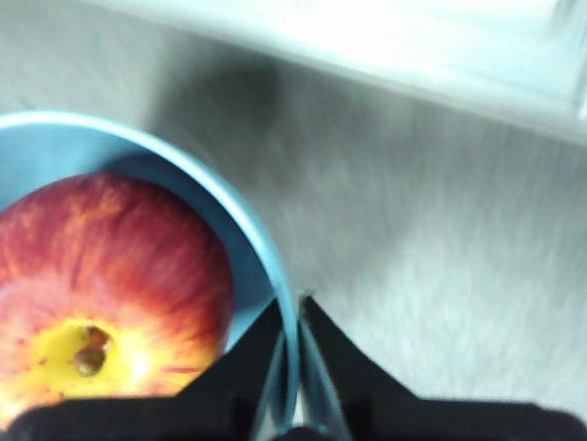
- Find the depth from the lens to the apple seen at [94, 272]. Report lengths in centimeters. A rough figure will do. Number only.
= 11
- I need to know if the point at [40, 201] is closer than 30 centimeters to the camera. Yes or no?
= yes
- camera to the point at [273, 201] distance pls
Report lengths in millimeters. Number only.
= 189
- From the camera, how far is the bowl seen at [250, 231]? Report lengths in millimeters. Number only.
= 112
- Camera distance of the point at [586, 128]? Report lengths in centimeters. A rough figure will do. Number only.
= 15
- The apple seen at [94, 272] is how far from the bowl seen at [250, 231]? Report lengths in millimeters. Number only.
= 40
